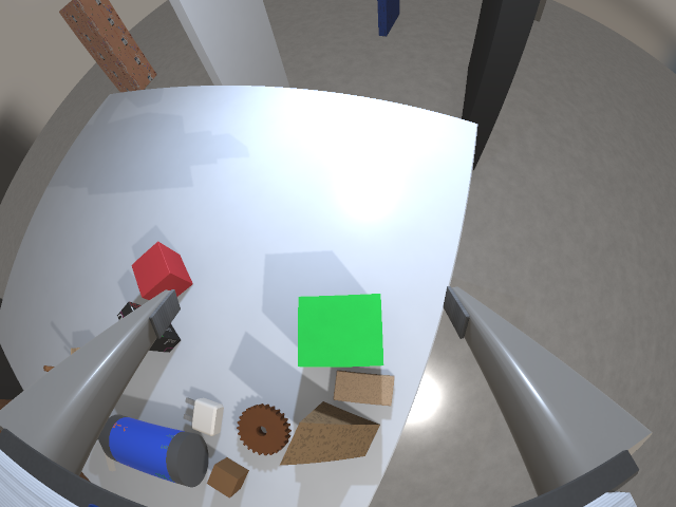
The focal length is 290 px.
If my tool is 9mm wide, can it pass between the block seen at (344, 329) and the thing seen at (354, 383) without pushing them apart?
Nope

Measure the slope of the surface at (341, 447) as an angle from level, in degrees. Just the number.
58

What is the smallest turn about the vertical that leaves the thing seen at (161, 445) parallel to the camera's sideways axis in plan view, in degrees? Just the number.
3

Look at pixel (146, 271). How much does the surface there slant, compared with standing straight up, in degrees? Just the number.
90

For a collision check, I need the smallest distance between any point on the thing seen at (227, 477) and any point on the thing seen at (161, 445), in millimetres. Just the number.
12

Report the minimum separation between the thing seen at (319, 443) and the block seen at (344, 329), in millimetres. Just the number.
42

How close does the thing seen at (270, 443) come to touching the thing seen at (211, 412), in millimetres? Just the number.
25

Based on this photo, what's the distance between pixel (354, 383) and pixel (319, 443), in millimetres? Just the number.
84

